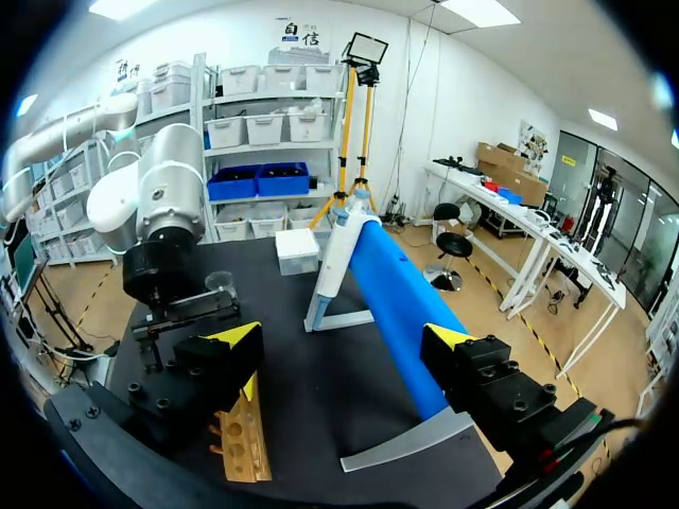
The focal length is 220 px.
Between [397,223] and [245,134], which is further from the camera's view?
[397,223]

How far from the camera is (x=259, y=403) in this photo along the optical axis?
11.13 inches

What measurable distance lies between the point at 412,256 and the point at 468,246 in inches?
24.12

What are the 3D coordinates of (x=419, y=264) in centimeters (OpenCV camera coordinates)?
(69.7, 15.8, 199.3)

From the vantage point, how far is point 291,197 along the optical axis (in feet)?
5.741

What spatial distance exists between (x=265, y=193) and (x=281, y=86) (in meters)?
0.874

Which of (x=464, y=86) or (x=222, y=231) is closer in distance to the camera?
(x=222, y=231)

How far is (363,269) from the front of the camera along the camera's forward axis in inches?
9.73

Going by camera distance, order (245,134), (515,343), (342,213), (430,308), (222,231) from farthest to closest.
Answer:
(222,231), (245,134), (515,343), (342,213), (430,308)

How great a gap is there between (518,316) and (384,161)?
6.924 ft

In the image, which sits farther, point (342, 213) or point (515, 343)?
point (515, 343)

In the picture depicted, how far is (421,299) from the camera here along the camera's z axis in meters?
0.158

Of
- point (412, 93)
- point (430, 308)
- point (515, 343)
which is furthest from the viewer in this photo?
point (412, 93)

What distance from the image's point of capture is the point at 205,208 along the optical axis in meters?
1.623

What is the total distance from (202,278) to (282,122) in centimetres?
144.3

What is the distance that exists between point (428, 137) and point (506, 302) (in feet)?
6.707

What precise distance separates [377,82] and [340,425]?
2.041 metres

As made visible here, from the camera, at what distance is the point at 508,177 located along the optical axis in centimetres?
225.9

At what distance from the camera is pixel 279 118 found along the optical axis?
4.472 feet

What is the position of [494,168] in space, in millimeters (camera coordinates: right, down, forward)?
(2073, -1094, 2434)

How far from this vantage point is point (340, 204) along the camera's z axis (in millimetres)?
1829

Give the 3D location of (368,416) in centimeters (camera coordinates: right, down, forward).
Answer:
(3.9, 26.9, 28.2)

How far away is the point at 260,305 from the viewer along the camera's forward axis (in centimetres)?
47.2
